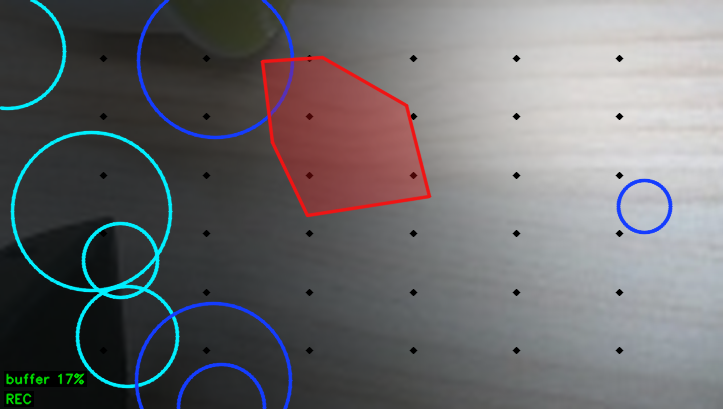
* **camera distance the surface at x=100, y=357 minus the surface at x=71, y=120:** -4 cm
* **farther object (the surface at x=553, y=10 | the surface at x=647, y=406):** the surface at x=553, y=10
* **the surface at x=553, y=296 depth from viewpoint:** 11 cm
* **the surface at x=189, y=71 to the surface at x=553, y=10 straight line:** 5 cm
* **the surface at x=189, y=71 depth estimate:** 12 cm
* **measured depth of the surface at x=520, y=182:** 11 cm
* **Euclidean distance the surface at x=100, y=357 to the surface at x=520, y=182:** 6 cm
